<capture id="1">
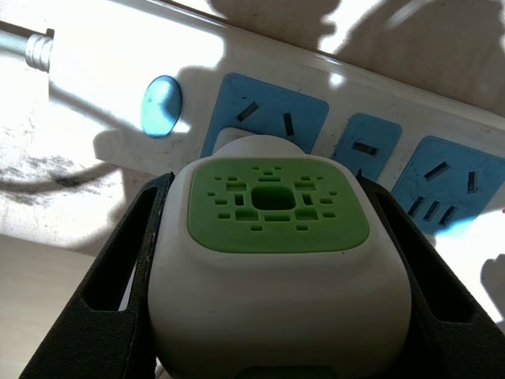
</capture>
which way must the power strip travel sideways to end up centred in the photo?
Left
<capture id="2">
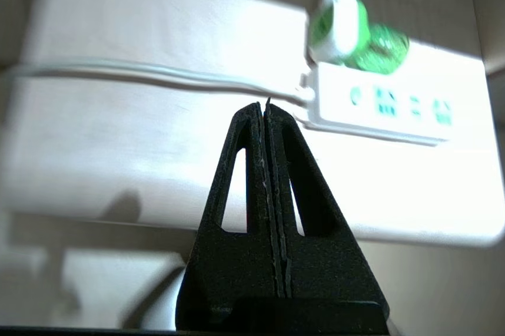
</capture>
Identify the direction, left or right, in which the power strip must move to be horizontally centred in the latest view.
Left
